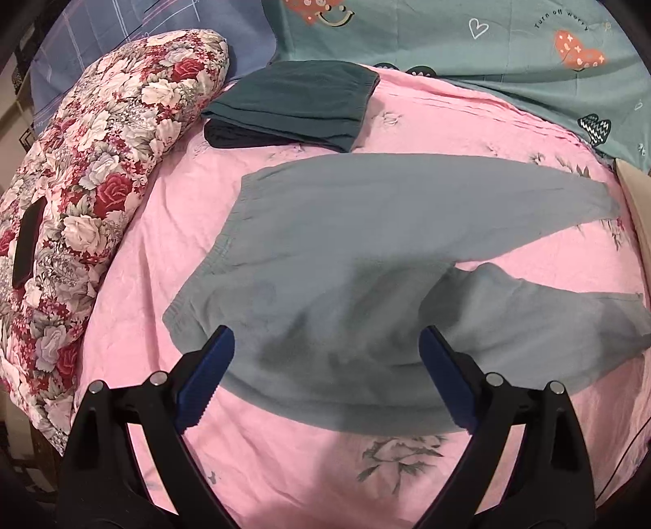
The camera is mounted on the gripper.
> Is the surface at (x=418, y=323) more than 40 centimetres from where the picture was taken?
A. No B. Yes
A. No
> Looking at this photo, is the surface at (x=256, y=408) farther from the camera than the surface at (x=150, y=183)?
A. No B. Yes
A. No
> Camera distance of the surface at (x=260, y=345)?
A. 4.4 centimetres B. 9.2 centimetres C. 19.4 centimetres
C. 19.4 centimetres
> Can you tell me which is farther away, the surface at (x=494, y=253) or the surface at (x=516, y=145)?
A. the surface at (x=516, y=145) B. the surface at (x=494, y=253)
A. the surface at (x=516, y=145)
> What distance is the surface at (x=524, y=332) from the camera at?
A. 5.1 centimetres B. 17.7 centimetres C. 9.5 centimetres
B. 17.7 centimetres
